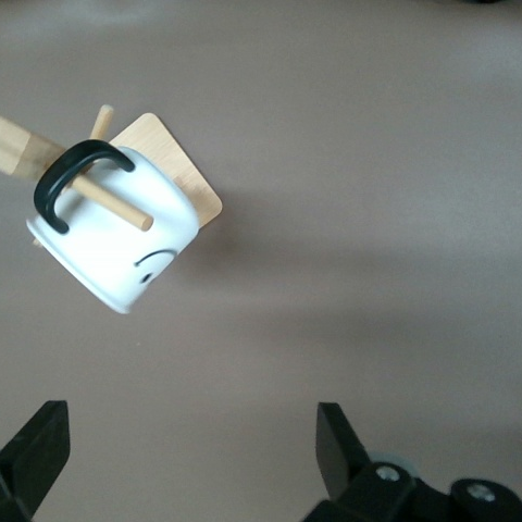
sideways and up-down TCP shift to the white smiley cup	left 0.057 m, up 0.057 m
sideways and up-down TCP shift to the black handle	left 0.066 m, up 0.119 m
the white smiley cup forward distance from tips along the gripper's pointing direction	0.113 m
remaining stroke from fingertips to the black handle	0.083 m
